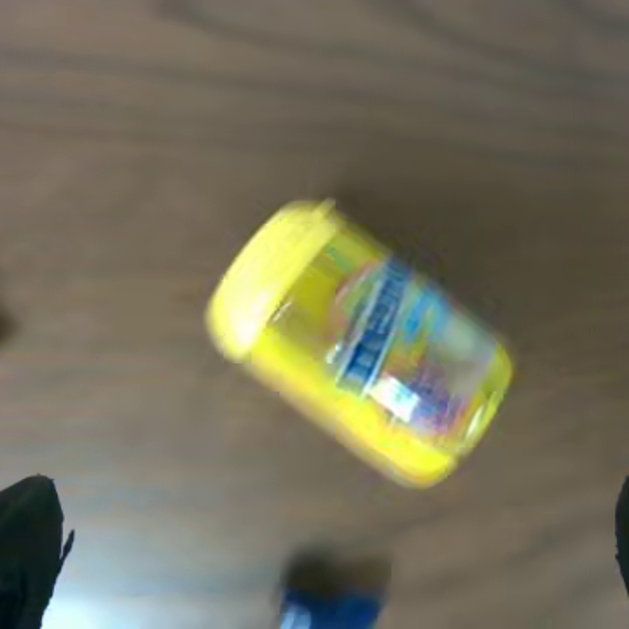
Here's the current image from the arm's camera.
fingertip distance (the container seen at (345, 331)): 0.08 metres.
